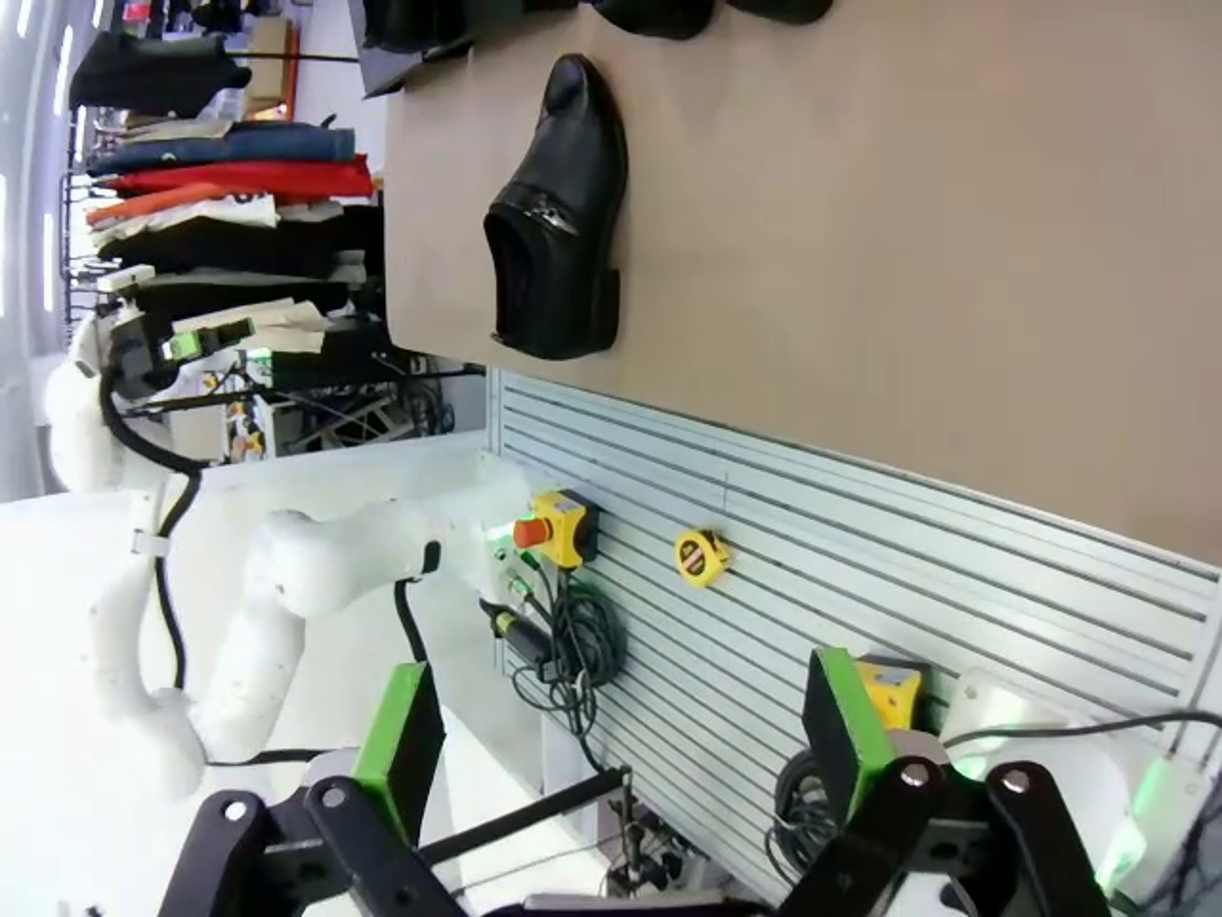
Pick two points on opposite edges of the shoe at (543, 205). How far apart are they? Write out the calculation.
Real size ~ 10.1 cm
Opposite edges: (494, 202), (616, 210)
Apparent size = sqrt((616 - 494)**2 + (210 - 202)**2) = 122 px
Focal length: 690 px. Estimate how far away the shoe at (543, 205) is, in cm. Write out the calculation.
Distance = focal length * real size / apparent size = 690 * 10.1 / 122 = 57.1 cm
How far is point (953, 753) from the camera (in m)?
0.499
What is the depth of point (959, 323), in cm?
35.1
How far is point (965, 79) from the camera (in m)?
0.311
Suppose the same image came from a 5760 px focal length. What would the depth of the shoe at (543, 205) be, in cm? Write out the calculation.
Distance = focal length * real size / apparent size = 5760 * 10.1 / 122 = 476.9 cm
